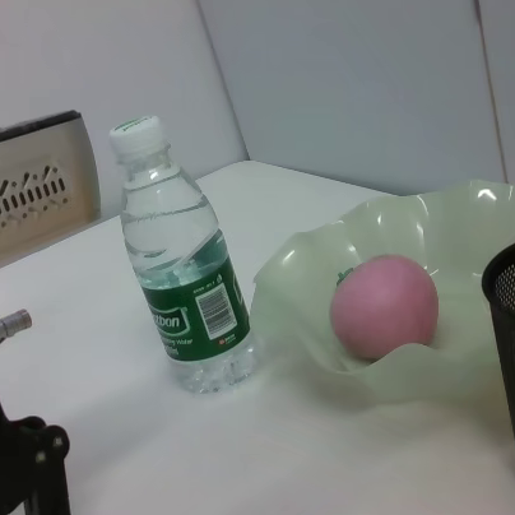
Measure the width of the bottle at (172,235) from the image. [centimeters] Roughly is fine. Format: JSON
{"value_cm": 6}
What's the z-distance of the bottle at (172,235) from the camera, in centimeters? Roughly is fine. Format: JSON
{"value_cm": 46}
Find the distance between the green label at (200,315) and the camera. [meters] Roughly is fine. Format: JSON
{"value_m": 0.47}
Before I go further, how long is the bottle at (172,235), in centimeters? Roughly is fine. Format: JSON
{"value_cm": 18}
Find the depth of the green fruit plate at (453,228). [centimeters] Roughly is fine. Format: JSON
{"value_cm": 54}
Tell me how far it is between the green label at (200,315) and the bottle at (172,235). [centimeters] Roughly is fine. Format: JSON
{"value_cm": 5}
